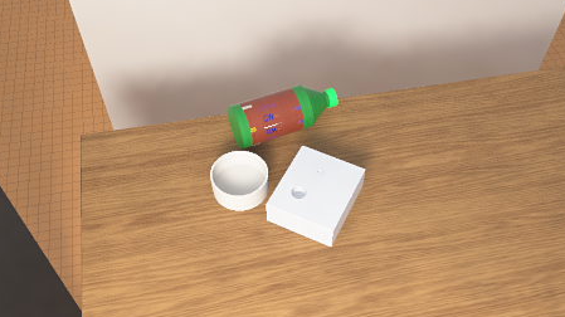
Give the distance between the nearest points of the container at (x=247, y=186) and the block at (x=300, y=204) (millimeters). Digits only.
20
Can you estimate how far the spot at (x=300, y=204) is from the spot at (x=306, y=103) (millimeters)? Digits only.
177
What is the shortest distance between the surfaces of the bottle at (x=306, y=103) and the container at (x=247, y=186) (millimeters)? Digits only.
16
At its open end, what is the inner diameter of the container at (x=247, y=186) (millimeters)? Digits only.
80
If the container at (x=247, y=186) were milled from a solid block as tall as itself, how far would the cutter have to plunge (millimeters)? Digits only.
28
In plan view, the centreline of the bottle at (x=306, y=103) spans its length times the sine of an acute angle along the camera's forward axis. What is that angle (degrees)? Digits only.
23
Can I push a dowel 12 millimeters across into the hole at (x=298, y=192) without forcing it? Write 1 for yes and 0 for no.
1
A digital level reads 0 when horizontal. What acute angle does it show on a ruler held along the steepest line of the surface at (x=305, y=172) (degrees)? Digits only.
0
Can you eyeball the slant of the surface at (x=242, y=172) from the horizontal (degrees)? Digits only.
0
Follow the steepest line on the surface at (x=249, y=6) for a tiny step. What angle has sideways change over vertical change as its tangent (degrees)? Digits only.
0
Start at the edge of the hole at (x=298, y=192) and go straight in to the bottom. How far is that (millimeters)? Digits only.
11
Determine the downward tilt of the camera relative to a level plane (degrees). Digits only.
52
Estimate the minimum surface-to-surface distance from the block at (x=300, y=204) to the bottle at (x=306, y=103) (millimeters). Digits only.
44
